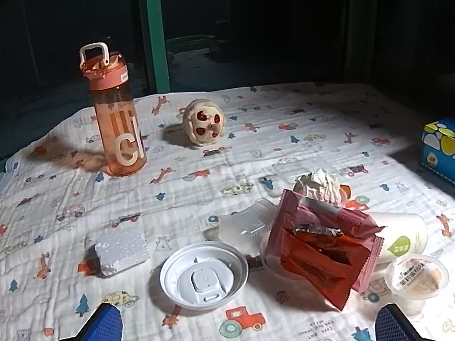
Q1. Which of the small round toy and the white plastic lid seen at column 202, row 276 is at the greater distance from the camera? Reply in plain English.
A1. It would be the small round toy.

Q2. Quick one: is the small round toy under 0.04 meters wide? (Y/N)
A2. N

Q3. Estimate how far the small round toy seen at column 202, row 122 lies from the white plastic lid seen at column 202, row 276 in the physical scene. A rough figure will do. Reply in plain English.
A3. Looks like 0.32 meters.

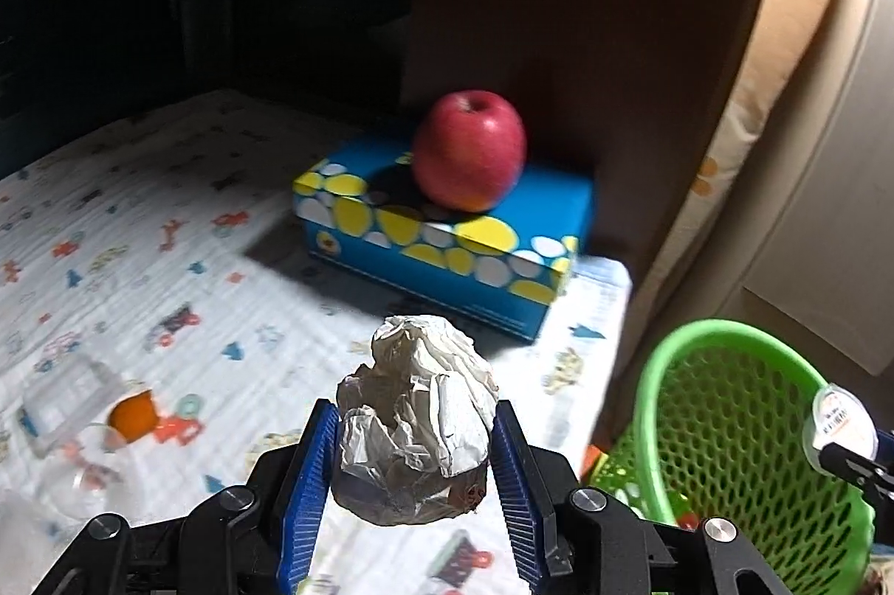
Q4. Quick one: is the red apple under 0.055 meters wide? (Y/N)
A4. N

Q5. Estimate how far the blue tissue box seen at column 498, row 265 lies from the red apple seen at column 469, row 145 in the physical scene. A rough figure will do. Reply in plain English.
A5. Looks like 0.08 meters.

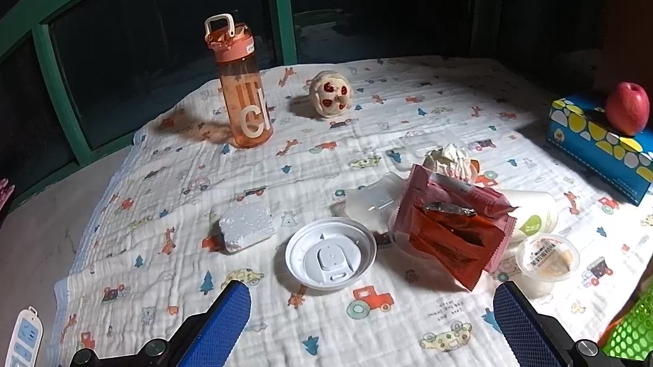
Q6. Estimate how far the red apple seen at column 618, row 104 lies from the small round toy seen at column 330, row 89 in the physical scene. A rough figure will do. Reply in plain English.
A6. Looks like 0.49 meters.

